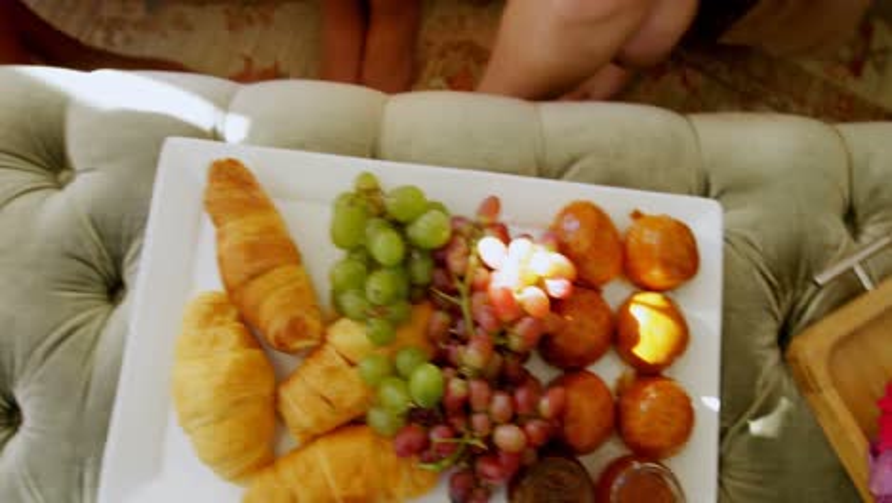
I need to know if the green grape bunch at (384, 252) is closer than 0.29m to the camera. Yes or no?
no

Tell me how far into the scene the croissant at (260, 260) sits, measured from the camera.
0.726m

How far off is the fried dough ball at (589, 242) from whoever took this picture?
0.740m

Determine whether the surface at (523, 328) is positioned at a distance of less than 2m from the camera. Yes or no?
yes

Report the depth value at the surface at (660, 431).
0.724m

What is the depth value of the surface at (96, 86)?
0.810m

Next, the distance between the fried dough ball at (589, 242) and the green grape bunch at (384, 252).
0.132m

